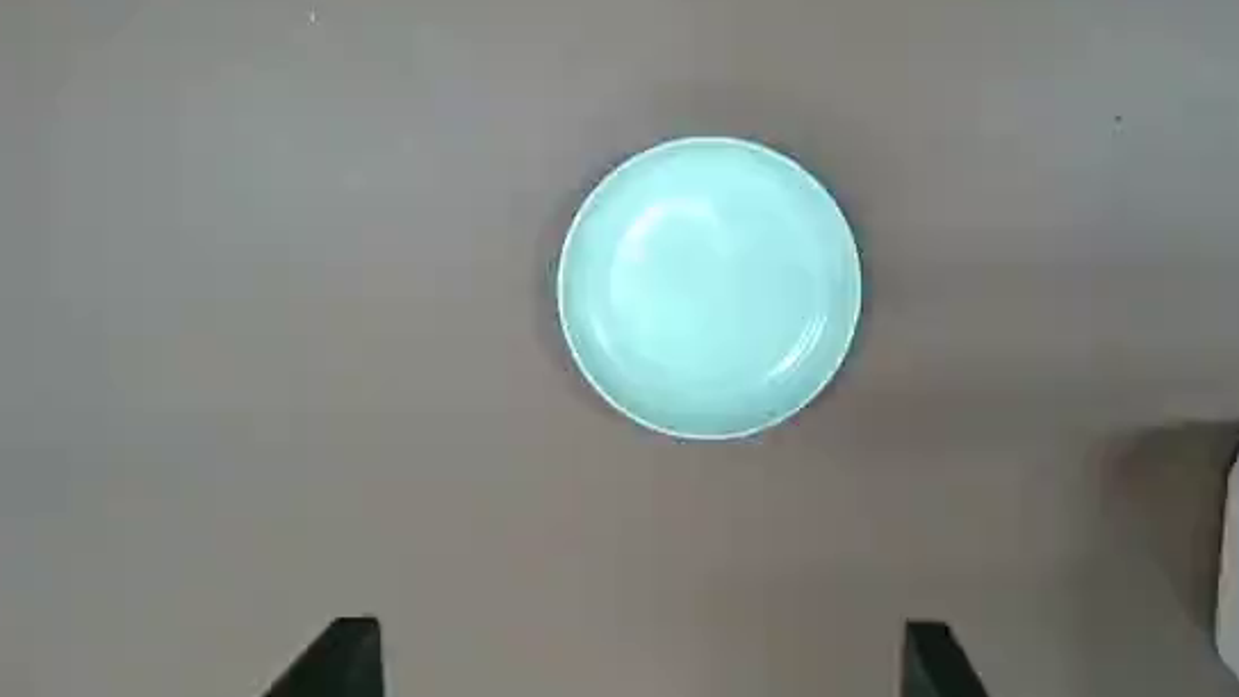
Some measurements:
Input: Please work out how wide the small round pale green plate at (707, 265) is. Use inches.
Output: 7.8
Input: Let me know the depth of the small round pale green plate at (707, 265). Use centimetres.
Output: 59.0
